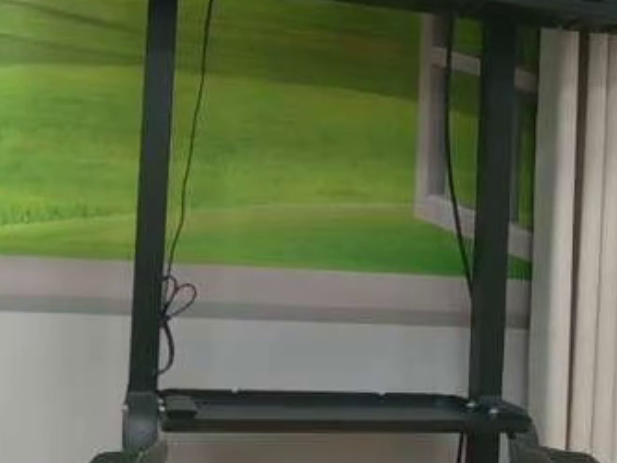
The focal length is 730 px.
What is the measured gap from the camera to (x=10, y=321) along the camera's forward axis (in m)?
1.074

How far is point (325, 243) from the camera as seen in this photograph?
1.172 m

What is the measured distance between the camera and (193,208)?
1137mm

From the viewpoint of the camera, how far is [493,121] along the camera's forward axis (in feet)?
3.658

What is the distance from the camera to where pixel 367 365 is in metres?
1.173

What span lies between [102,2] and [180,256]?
0.405 m

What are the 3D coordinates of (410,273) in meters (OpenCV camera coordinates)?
(0.168, 0.071, 1.197)

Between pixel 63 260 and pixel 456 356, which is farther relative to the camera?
pixel 456 356

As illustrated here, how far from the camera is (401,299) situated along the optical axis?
119.1 centimetres

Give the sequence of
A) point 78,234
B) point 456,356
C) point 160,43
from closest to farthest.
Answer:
point 160,43
point 78,234
point 456,356

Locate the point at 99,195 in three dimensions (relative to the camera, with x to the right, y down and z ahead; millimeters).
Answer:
(-320, -54, 1111)

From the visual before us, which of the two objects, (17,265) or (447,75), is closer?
(17,265)

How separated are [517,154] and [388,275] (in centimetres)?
30.4

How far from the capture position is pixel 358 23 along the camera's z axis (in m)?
1.205

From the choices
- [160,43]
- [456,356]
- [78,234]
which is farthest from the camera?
[456,356]

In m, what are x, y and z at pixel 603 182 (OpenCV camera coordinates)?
(0.450, -0.074, 1.115)

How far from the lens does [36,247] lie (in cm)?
108.9

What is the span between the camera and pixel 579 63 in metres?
1.135

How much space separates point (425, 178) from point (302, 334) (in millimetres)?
328

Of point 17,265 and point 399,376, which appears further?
point 399,376

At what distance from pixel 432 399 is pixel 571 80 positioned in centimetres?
53.3

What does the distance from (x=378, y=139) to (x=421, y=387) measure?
1.363 feet

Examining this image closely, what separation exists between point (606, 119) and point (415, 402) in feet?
1.718
